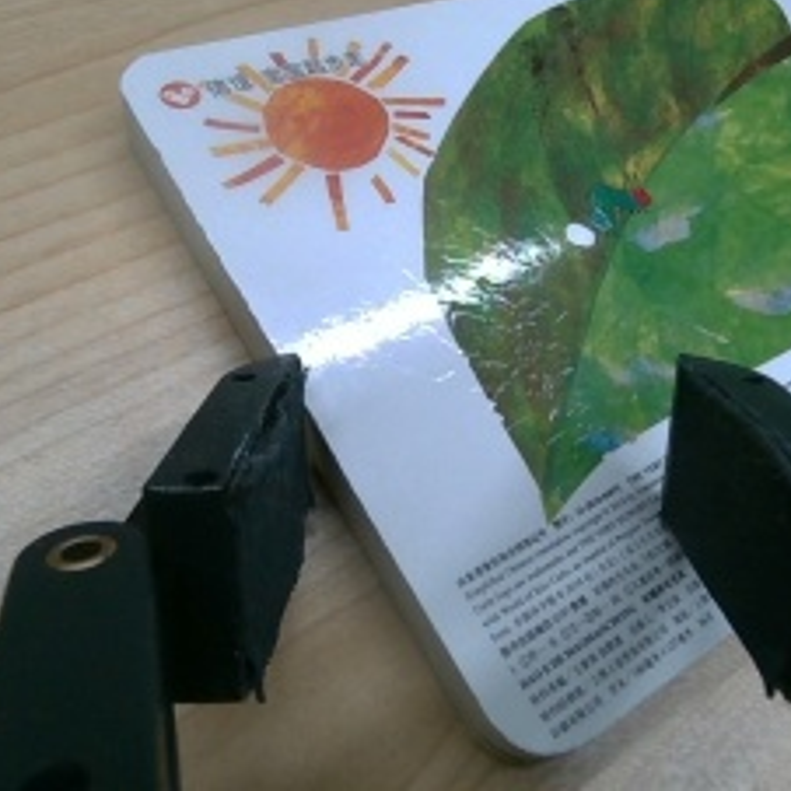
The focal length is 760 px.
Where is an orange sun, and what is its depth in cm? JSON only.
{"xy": [327, 127], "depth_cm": 12.7}
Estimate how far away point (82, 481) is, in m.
0.105
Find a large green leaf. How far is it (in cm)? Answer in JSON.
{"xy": [652, 99], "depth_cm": 15.9}
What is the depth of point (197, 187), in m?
0.113
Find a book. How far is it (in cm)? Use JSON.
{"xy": [530, 187], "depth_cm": 13.2}
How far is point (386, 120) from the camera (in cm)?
13.3
